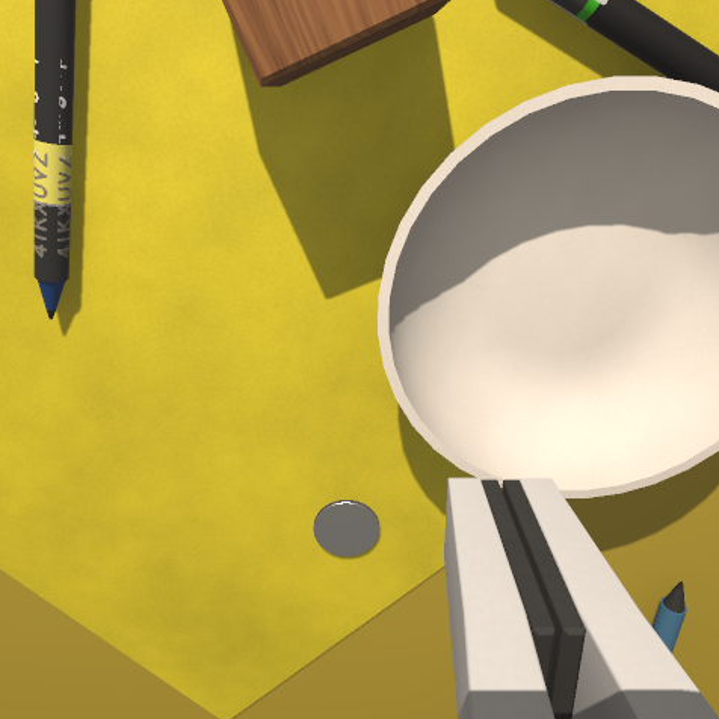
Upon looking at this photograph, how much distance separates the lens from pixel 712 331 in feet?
0.635

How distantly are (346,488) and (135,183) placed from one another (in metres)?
0.124

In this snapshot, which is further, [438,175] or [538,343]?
[538,343]

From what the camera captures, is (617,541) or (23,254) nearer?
(23,254)

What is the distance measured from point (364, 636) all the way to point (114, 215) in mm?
186

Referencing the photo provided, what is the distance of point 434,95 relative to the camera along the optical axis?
0.580 ft

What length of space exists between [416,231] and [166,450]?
0.387 feet

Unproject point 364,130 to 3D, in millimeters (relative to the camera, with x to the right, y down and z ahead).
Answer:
(1, -66, 180)

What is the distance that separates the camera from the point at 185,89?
0.576ft

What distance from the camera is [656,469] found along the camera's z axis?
0.630 ft

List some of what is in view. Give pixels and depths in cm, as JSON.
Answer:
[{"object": "bowl", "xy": [588, 287], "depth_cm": 19.5}, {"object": "pen", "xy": [623, 18], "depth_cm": 16.0}, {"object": "coin", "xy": [346, 527], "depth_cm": 23.3}]

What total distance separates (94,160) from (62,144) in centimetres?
1.1

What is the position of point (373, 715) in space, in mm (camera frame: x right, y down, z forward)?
(6, 153, 277)

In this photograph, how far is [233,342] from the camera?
206mm

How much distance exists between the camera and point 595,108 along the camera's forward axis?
0.161m

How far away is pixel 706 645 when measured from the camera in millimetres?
261

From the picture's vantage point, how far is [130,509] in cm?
23.2
